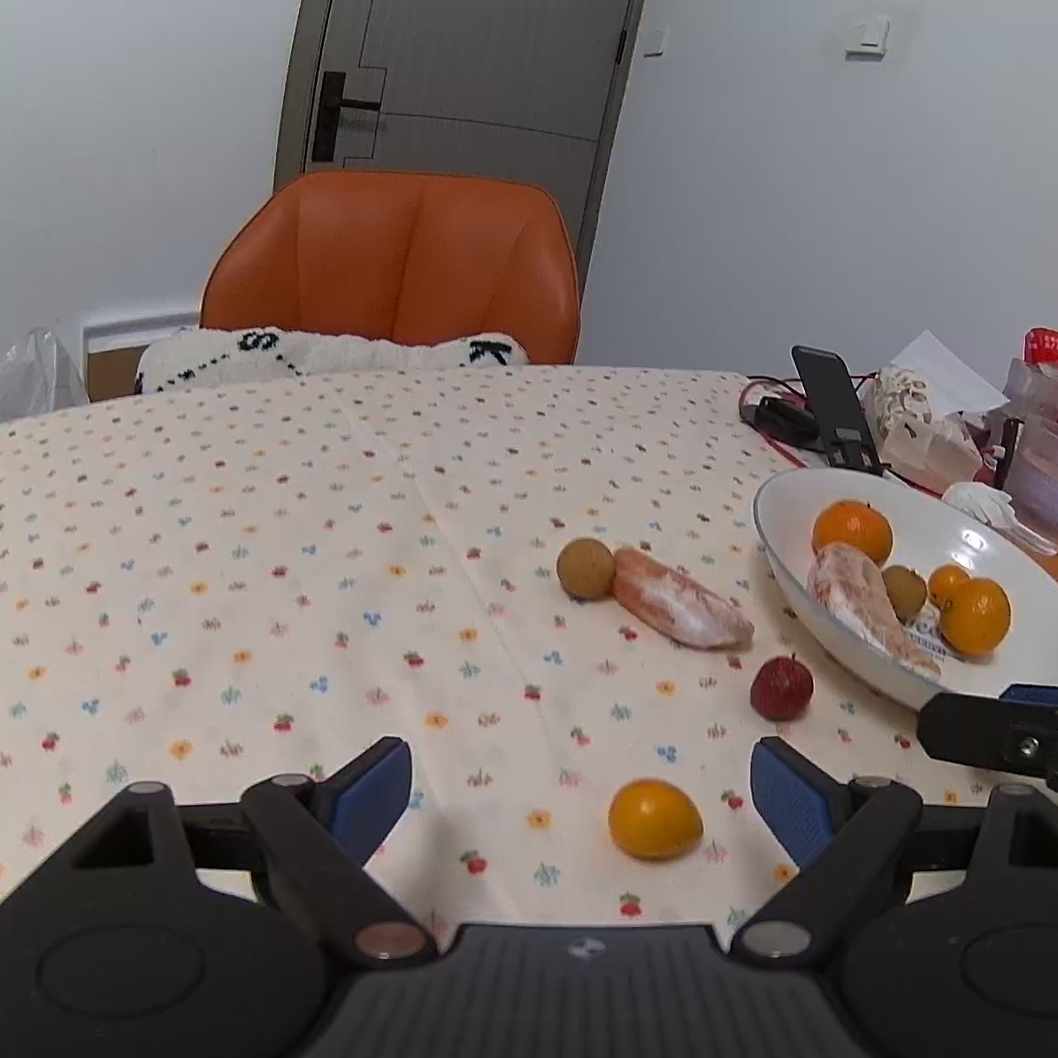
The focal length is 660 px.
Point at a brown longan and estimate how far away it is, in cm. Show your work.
Location: (587, 571)
Edges: (586, 537), (586, 601)
Apparent span = 601 - 537 = 64 px
Physical span: about 2.8 cm
Depth = focal length * physical span / apparent span = 660 * 2.8 / 64 = 28.9 cm
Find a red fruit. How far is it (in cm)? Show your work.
Location: (782, 688)
Edges: (767, 719), (797, 660)
Apparent span = sqrt((797 - 767)^2 + (719 - 660)^2) = 66 px
Physical span: about 2.5 cm
Depth = focal length * physical span / apparent span = 660 * 2.5 / 66 = 25.0 cm
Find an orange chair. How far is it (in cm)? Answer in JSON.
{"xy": [397, 266], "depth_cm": 74.4}
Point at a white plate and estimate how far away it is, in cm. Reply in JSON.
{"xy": [1034, 567], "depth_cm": 33.0}
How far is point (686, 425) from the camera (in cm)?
48.4
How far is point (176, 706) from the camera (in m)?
0.19
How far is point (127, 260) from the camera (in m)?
1.14
